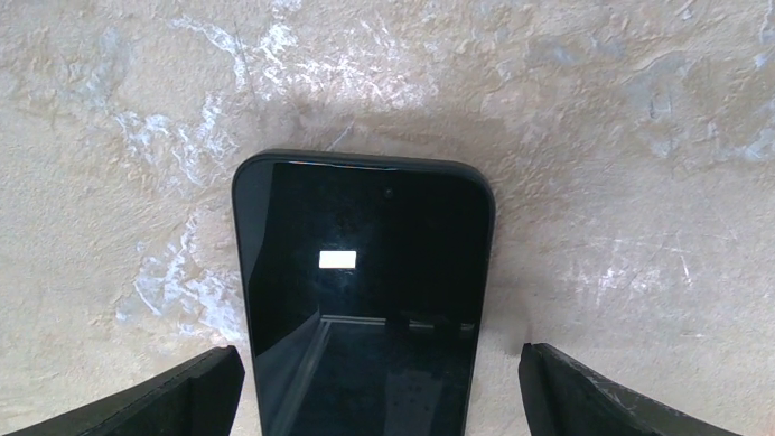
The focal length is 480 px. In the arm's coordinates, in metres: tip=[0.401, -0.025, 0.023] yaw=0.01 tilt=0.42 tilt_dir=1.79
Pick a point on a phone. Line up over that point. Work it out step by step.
Phone: pixel (364, 336)
Going straight down, the gripper lands at: (382, 350)
Gap right in the picture: about -0.006 m
Gap up in the picture: about 0.005 m
Picture right, in the arm's axes = (cos(yaw), sin(yaw)) = (cos(0.01), sin(0.01)) = (1.000, 0.010)
Picture up, in the arm's axes = (-sin(yaw), cos(yaw)) = (-0.010, 1.000)
Move = gap right * picture right + gap up * picture up = -0.006 * (1.000, 0.010) + 0.005 * (-0.010, 1.000) = (-0.006, 0.005) m
New position = tip + move = (0.401, -0.025) + (-0.006, 0.005) = (0.395, -0.020) m
Distance to move = sqrt((-0.006)^2 + 0.005^2) = 0.008 m
Lined up already (within 0.02 m)? 0.008 < 0.02, so yes
